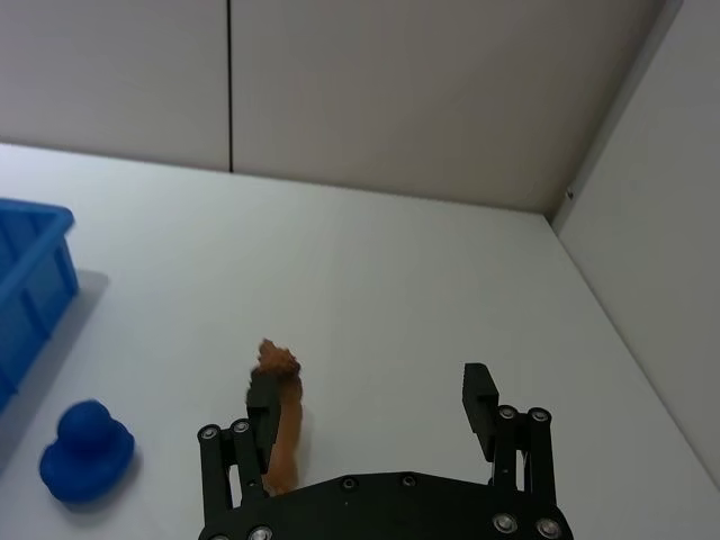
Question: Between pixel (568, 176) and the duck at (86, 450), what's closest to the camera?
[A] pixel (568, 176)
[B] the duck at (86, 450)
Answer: B

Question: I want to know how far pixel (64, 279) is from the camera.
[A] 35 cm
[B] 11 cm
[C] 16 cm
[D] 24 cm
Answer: A

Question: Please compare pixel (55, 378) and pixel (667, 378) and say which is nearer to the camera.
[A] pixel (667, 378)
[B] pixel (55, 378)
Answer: B

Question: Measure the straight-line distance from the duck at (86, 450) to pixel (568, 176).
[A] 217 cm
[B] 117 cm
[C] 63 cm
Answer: C

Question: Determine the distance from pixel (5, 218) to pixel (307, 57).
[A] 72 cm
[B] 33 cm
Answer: B

